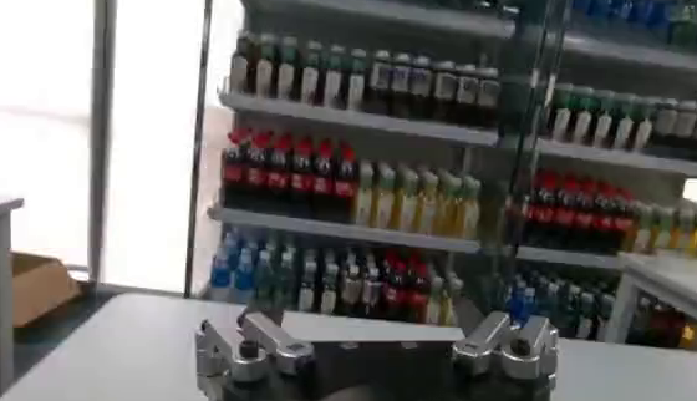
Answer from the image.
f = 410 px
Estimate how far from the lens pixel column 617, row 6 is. From where the picture was taken, pixel column 617, row 6 is about 133.9 centimeters away.
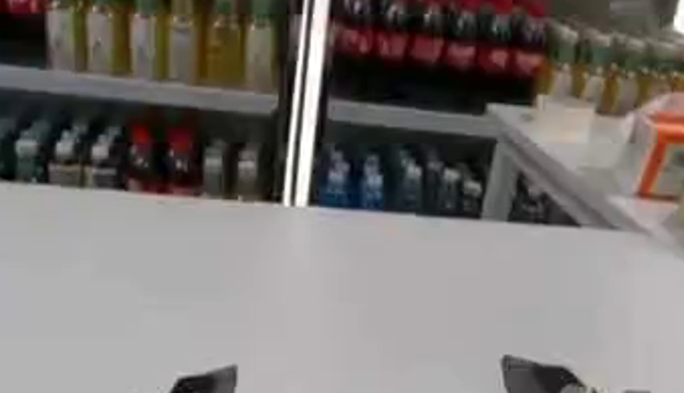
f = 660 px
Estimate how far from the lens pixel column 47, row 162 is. From where the picture was taken, pixel column 47, row 162 is about 131.5 centimeters away.
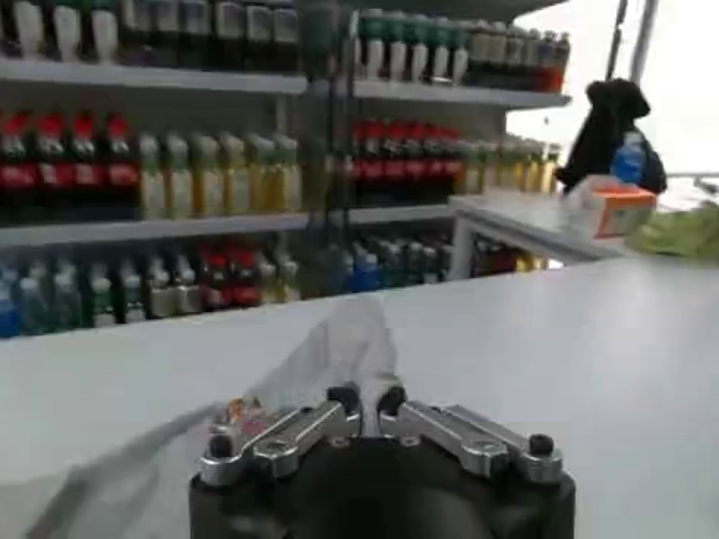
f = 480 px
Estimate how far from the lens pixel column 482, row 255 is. From where the picture was taken, pixel column 482, row 255 is about 169.1 centimeters away.
